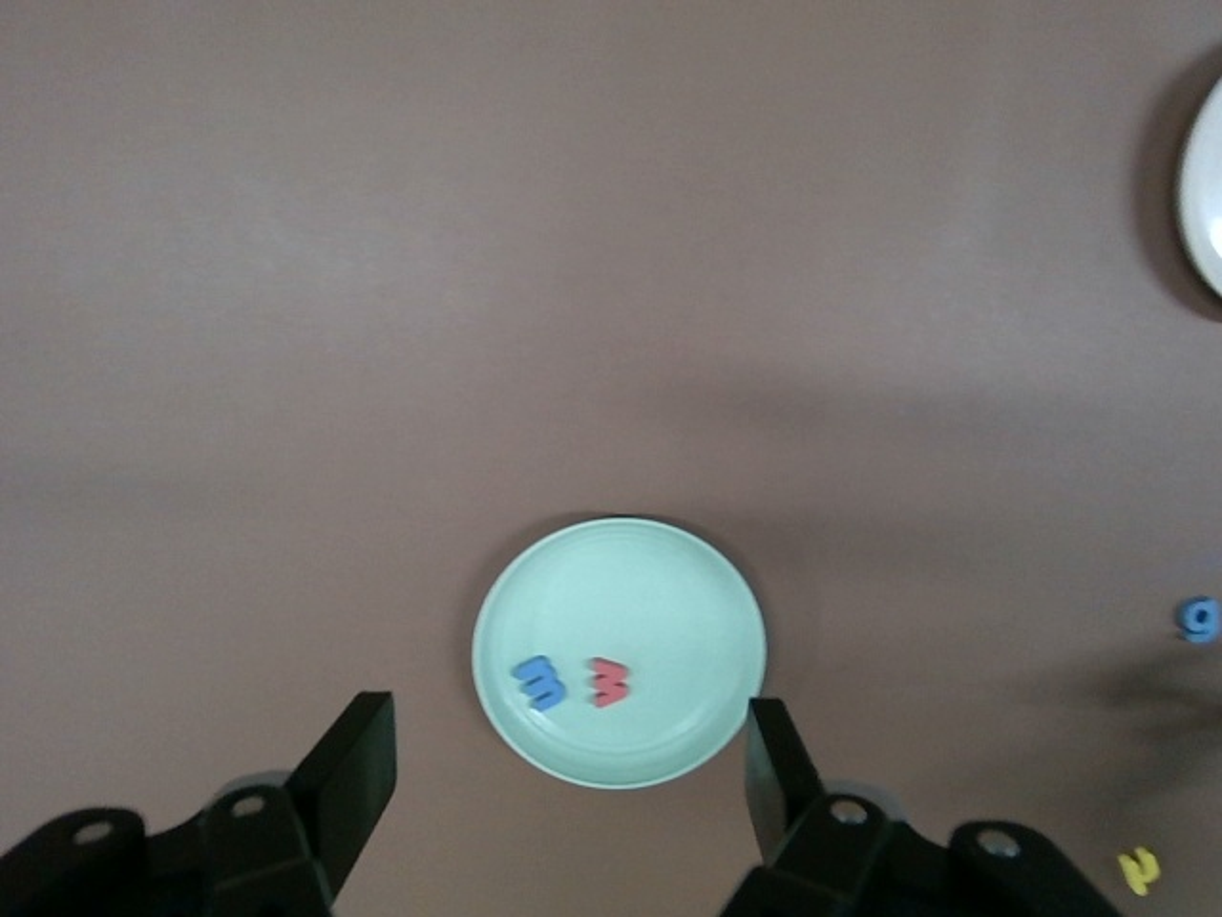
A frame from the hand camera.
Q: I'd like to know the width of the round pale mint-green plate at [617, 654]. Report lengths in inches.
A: 7.9 inches
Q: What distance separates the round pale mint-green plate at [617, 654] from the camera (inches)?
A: 20.8 inches
